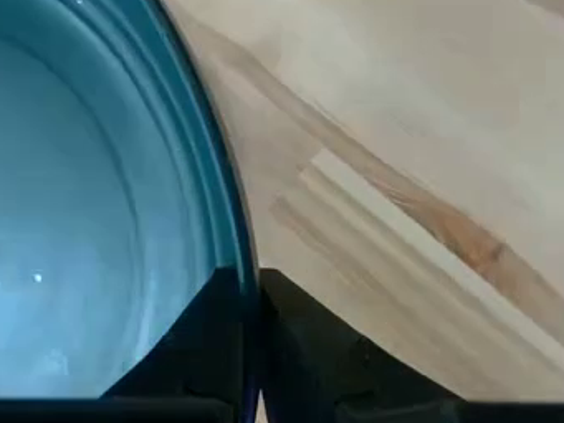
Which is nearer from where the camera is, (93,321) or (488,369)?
(93,321)

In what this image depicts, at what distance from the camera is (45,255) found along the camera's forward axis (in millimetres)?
140

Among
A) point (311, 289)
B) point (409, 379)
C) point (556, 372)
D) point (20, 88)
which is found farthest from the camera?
point (311, 289)

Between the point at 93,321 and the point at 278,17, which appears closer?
the point at 93,321

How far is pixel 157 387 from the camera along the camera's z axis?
60 millimetres

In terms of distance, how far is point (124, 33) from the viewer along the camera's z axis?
116 millimetres

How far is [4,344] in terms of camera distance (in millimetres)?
149

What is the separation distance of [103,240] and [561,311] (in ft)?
0.588

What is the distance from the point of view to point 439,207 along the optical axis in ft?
0.776

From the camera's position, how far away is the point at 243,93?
0.863 feet

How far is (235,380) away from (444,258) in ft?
0.612

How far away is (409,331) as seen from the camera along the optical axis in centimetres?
24.0

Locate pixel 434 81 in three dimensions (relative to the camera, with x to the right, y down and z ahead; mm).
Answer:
(63, -55, 237)

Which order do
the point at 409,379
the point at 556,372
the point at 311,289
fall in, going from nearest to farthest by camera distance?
the point at 409,379
the point at 556,372
the point at 311,289

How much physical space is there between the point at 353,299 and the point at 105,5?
6.80 inches

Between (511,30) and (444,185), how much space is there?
6.7 centimetres

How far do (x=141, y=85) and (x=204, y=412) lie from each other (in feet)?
0.322

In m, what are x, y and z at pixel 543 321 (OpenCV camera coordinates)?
(0.100, 0.043, 0.225)

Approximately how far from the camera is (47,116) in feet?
0.439

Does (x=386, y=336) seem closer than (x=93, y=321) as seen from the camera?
No

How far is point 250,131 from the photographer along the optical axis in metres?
0.262

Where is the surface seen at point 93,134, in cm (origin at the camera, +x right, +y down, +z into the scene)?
(-4.8, -2.0, 13.1)

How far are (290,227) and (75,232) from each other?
13.3 centimetres
